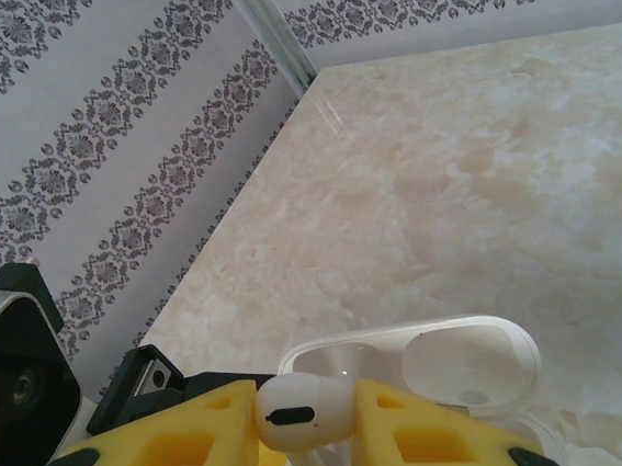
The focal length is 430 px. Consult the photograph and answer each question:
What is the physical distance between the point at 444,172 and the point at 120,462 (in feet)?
1.536

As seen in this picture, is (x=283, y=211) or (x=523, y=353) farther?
(x=283, y=211)

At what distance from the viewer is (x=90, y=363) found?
24.29 inches

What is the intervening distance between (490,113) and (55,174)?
0.544 meters

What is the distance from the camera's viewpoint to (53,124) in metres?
0.543

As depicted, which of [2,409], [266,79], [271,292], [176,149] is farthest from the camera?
[266,79]

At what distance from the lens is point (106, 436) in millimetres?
67

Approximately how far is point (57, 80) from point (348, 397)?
1.990ft

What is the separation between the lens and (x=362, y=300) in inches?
17.40

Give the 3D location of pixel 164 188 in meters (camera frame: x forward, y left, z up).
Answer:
(0.664, 0.228, 0.069)

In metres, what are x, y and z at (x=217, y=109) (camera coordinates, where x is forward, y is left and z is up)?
(0.713, 0.154, 0.205)

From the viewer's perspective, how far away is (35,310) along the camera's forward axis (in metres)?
0.092

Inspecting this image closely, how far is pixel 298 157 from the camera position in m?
0.654

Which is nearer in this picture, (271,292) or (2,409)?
(2,409)

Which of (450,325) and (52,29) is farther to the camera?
(52,29)

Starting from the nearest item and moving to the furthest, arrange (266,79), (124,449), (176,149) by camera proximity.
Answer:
(124,449) → (176,149) → (266,79)

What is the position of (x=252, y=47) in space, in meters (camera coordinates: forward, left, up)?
(0.746, 0.100, 0.320)

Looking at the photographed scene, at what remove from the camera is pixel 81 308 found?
1.965 feet

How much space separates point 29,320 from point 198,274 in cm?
53.8

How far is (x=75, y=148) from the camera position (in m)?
0.565

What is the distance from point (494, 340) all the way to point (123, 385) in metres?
0.118

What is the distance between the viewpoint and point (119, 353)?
0.646 m

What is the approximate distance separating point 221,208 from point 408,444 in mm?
699
